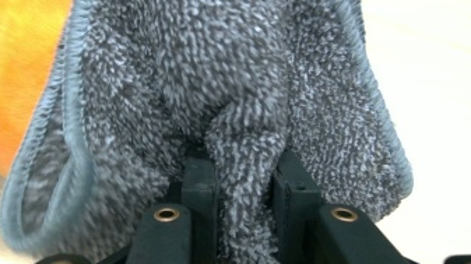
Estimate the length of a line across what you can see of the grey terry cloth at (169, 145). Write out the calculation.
True span ~ 12.0 cm
Edge pixels: (21, 145), (400, 145)
Span in pixels = 400 - 21 = 379 px
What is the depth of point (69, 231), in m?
0.089
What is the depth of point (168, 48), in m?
0.084
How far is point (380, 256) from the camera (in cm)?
5.8
